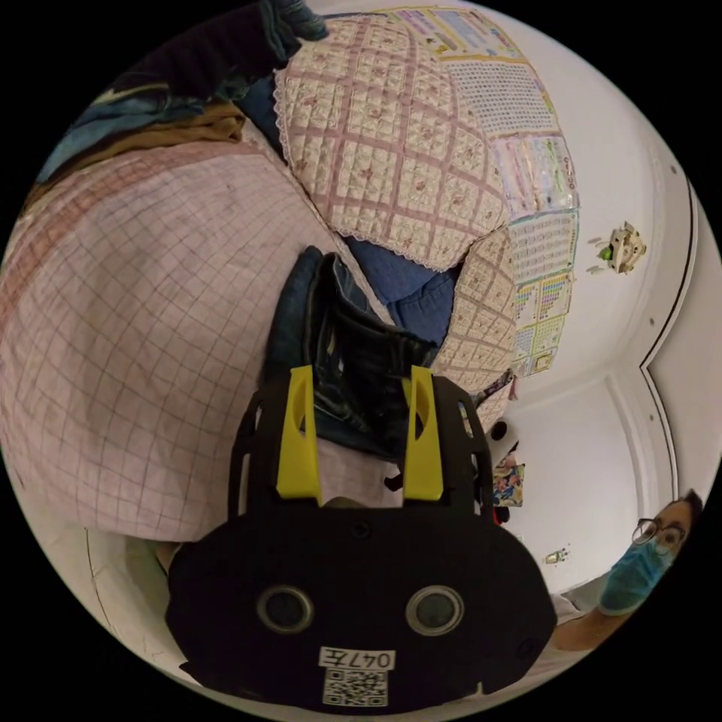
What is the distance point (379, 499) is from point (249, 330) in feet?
1.97

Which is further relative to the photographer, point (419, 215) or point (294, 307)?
point (419, 215)

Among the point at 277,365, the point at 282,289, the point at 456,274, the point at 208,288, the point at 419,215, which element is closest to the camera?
the point at 208,288

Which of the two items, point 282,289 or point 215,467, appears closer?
point 215,467

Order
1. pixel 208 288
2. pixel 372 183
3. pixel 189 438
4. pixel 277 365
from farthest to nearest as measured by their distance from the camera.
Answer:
pixel 372 183 → pixel 277 365 → pixel 208 288 → pixel 189 438

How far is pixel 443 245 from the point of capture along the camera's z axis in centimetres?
101.9

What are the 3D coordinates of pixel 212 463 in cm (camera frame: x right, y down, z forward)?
(-20.8, 13.3, 23.0)

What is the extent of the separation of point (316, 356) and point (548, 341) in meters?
3.60

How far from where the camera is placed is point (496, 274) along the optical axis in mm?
1271

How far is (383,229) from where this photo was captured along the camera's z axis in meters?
0.86

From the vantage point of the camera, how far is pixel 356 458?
1.757ft

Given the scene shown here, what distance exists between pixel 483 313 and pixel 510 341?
62.3cm

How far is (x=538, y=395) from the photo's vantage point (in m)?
3.33

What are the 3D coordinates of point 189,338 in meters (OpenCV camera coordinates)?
(-0.249, -0.041, 0.240)

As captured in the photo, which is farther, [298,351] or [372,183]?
[372,183]

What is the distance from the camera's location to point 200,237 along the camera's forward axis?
0.881 feet

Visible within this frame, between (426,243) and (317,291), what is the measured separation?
2.579ft

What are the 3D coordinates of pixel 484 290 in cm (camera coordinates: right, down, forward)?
(87.5, -55.1, 131.9)

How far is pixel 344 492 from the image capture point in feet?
1.45

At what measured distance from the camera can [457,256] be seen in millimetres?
1131

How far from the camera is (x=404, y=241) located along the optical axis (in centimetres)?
93.0

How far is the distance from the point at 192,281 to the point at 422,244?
41.25 inches

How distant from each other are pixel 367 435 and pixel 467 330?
1.29m
